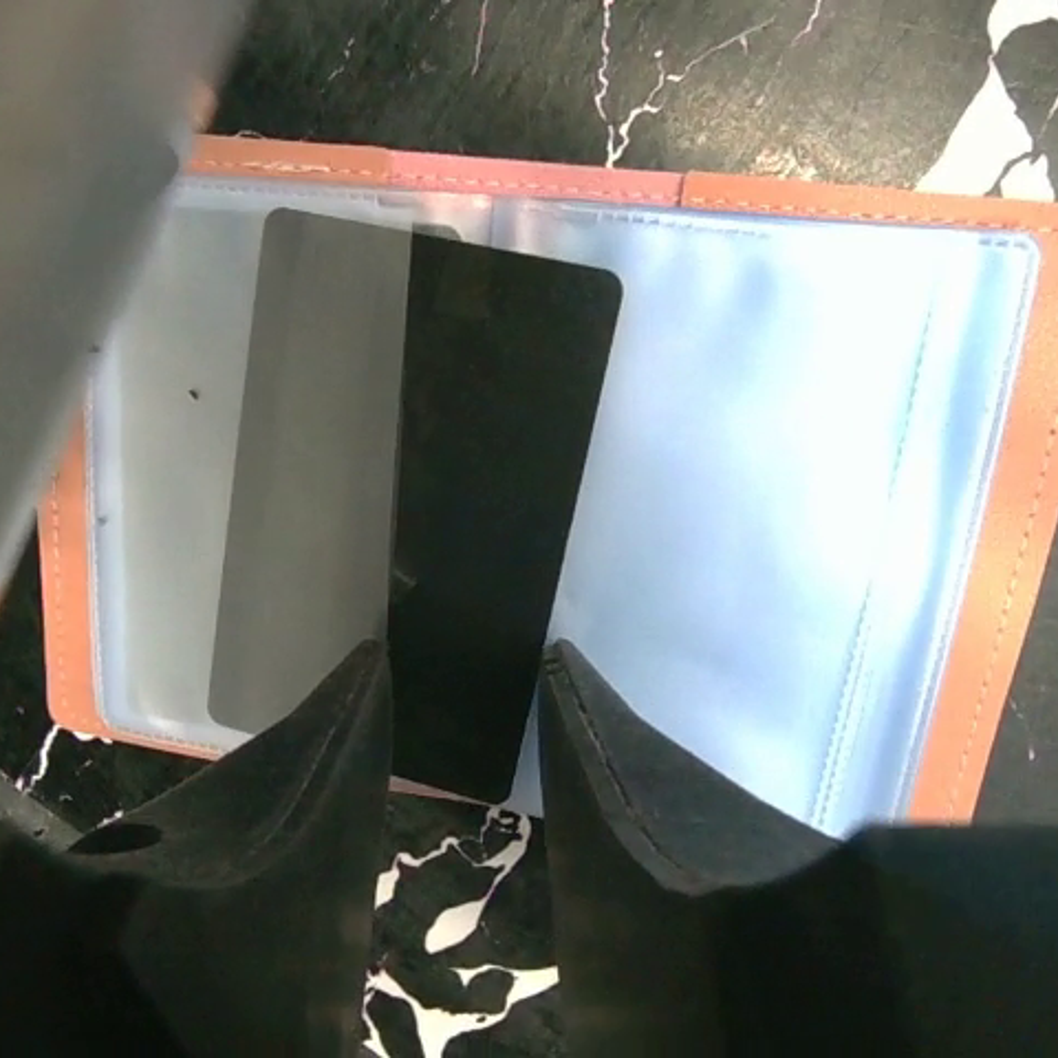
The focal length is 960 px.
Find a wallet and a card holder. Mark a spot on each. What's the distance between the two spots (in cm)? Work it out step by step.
Wallet: pixel (684, 402), depth ≈ 14.3 cm
Card holder: pixel (860, 342), depth ≈ 13.7 cm
Difference across the image ≈ 2.5 cm
Depth difference = 14.3 - 13.7 = 0.6 cm
Total distance = sqrt(difference across the image^2 + depth difference^2) = sqrt(2.5^2 + 0.6^2) = 2.6 cm
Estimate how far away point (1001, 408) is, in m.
0.136
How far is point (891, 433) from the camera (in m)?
0.139
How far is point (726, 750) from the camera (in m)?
0.155
